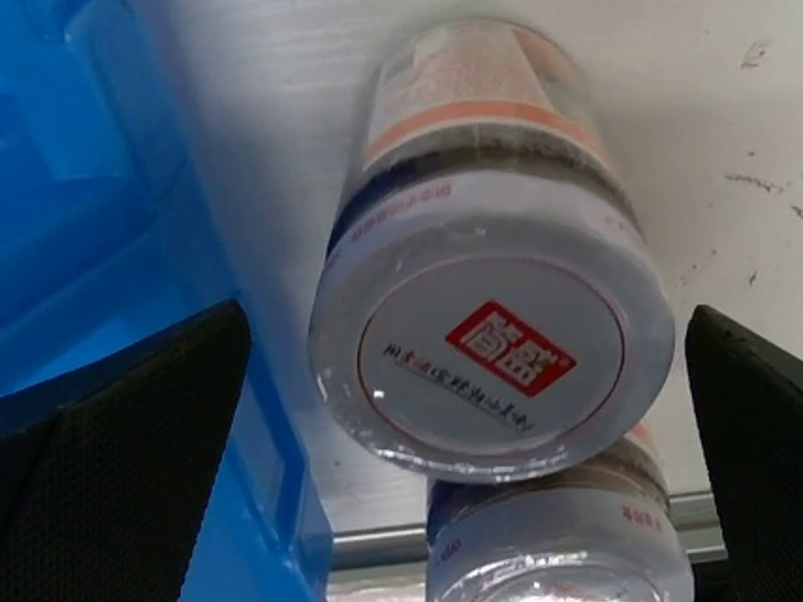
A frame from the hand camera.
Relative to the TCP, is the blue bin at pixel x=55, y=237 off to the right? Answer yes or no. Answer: No.
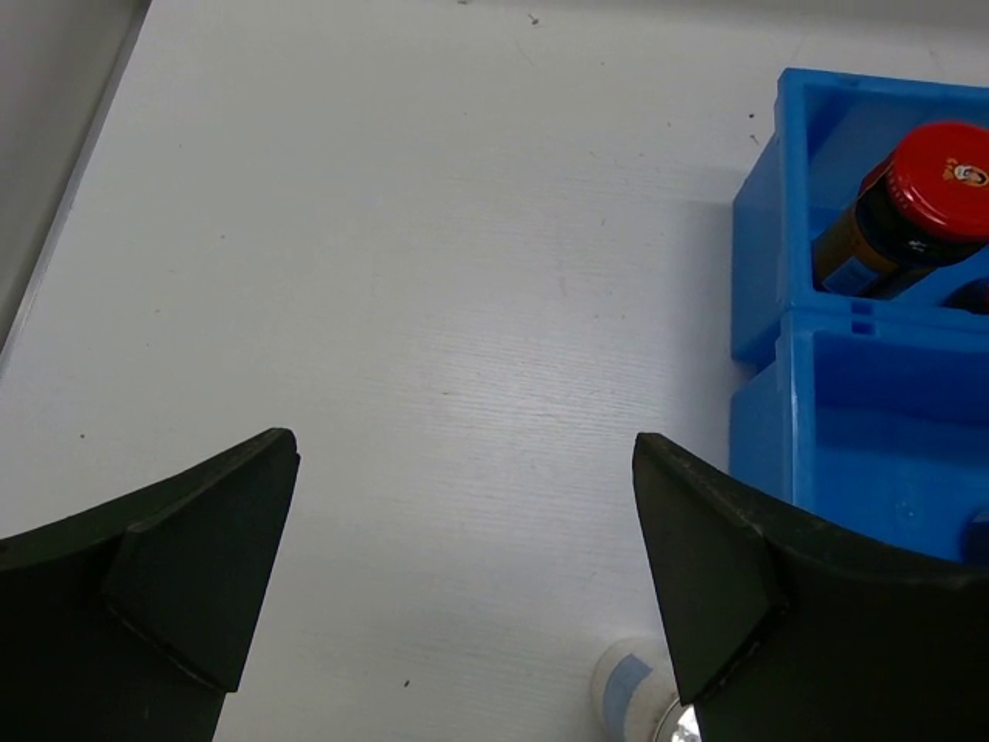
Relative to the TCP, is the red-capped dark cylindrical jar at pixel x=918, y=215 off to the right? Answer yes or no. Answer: Yes.
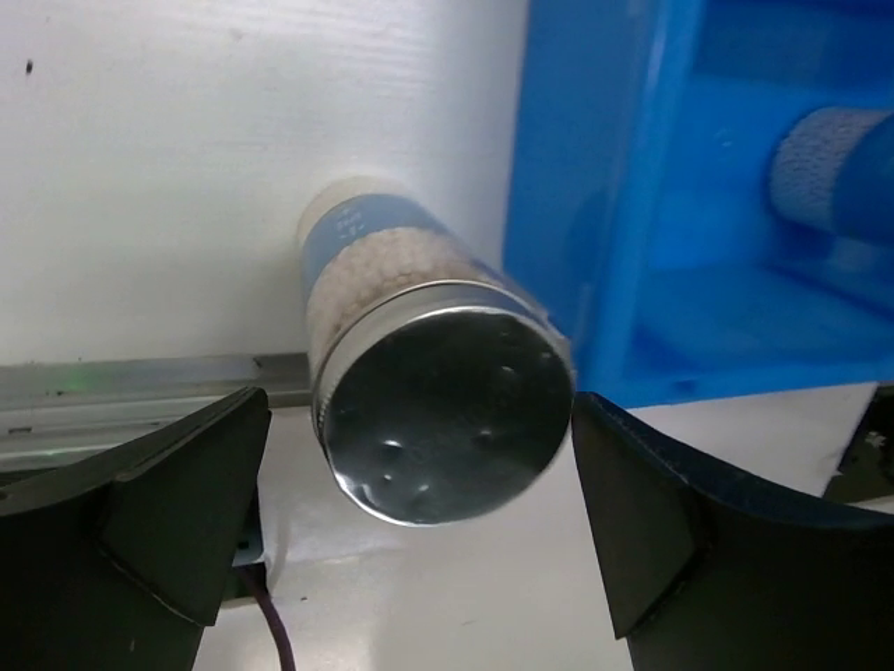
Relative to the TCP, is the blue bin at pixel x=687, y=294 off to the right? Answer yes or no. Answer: Yes.
